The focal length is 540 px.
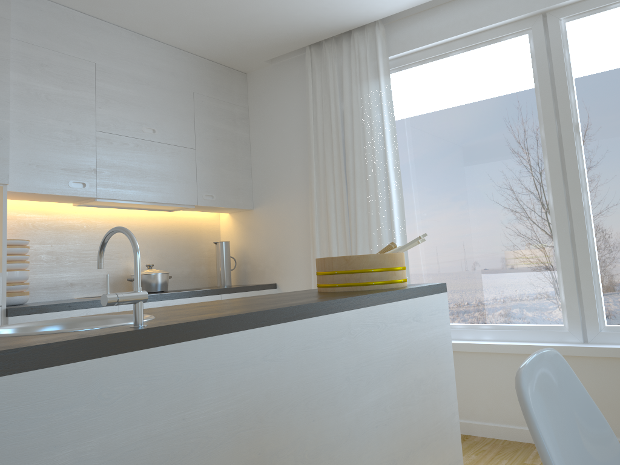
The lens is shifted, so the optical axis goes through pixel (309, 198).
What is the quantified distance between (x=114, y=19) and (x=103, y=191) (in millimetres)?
1110

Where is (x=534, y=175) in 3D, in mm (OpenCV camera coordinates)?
(1332, -139, 3183)

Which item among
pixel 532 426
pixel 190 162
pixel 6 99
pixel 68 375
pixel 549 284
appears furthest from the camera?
pixel 190 162

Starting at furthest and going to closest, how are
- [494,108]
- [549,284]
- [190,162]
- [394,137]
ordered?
[190,162]
[394,137]
[494,108]
[549,284]

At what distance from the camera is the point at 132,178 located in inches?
136

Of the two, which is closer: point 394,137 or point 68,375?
point 68,375

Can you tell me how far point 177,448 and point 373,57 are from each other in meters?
3.14

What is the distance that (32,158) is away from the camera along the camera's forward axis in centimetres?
295

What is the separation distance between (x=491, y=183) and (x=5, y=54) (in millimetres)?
2808

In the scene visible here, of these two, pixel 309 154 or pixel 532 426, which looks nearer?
pixel 532 426

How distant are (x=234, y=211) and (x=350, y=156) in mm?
1160

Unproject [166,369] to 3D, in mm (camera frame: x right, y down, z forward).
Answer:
(-290, 345, 1085)

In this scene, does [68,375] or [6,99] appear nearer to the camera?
[68,375]

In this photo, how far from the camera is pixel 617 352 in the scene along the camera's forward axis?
2.75 metres

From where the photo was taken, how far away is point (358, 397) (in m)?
1.63

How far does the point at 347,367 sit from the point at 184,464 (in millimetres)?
639

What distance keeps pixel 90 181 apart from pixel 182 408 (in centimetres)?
242

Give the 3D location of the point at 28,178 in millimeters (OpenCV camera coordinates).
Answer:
(-1532, -111, 2913)

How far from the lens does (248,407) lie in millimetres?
1256

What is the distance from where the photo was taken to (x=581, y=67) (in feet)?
10.1

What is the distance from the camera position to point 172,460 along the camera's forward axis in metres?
1.07

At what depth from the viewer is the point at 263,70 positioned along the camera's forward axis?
4.40 m

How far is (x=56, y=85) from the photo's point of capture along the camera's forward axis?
3.12m
